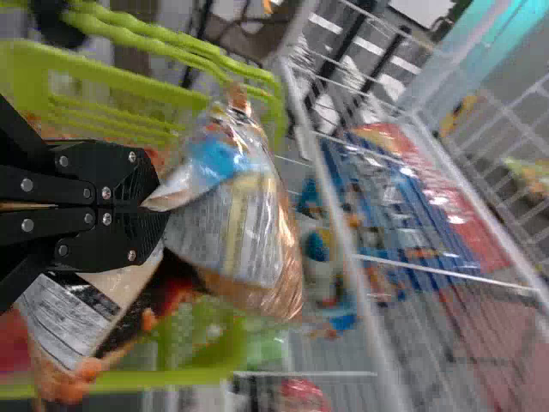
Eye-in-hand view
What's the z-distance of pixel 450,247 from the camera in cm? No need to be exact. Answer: 41
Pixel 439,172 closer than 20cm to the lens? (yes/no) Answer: No.
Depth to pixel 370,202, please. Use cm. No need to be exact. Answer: 46
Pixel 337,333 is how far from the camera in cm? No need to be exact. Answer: 49
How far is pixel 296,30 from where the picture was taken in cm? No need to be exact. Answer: 46
